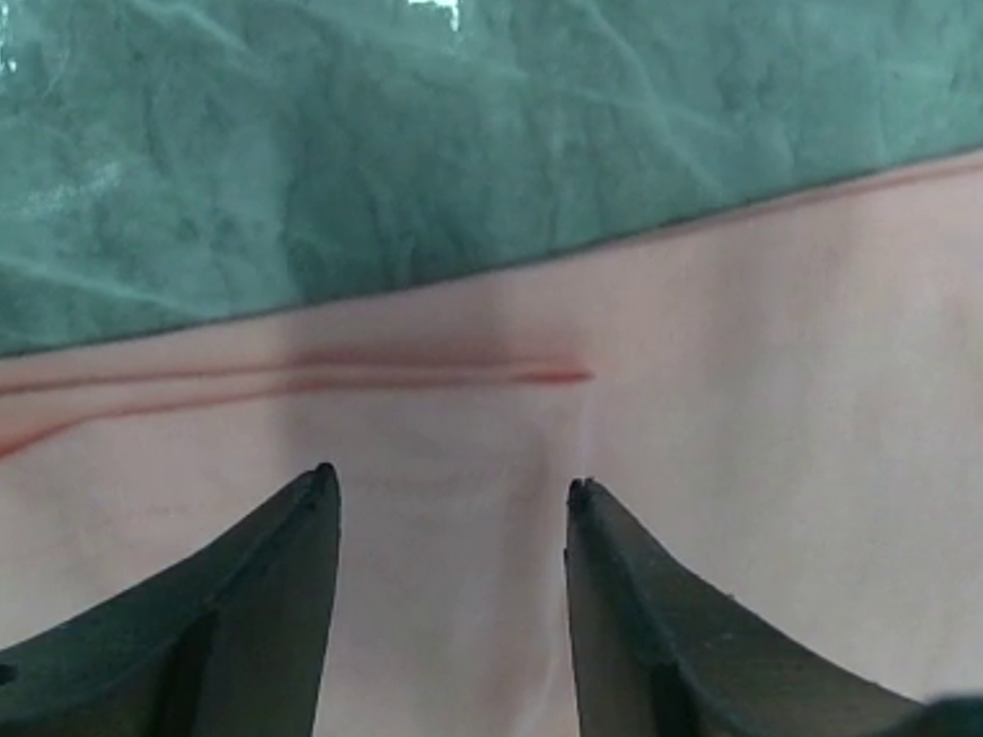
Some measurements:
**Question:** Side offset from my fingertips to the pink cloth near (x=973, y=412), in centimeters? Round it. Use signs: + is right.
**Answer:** 10

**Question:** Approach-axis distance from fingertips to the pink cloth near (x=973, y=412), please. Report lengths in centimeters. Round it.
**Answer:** 4

